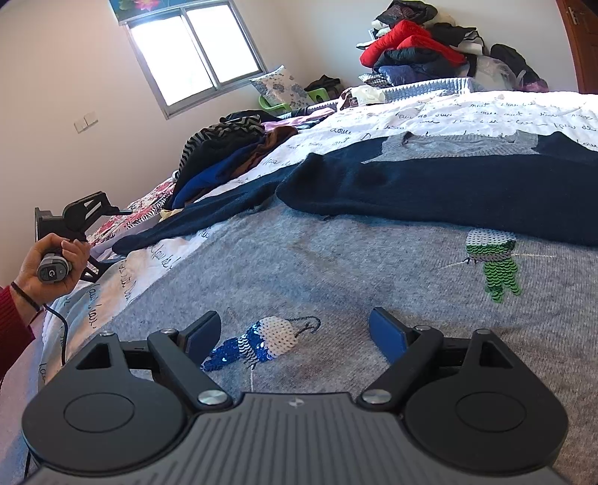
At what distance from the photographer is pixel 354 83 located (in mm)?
2393

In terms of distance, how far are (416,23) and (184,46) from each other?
181.5 cm

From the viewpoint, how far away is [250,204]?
342mm

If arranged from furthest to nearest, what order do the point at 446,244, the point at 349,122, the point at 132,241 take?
the point at 349,122
the point at 132,241
the point at 446,244

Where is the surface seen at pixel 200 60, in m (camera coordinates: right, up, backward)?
(-0.817, 1.612, -1.900)

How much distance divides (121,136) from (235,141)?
160.8 centimetres

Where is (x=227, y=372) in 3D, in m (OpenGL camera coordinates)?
(-0.040, -0.073, -0.151)

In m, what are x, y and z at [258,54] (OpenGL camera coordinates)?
(-0.355, 1.874, -2.209)

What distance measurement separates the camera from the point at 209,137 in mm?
586

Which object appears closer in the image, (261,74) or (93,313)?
(93,313)

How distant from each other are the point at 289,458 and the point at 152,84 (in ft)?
7.696

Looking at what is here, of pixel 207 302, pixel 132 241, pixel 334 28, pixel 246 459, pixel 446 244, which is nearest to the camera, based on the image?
pixel 246 459

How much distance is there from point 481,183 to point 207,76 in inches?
97.48

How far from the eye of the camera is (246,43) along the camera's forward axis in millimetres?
2120

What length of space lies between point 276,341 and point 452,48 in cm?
200.7

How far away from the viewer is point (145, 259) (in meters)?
0.382

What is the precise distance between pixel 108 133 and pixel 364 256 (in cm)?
208.6

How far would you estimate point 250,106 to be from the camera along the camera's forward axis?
221.3 cm

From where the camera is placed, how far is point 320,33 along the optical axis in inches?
85.91

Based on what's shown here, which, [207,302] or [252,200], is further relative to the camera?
[252,200]

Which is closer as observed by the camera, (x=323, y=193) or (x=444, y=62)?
(x=323, y=193)

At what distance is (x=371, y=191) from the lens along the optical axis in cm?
23.4

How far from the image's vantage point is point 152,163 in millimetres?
1795
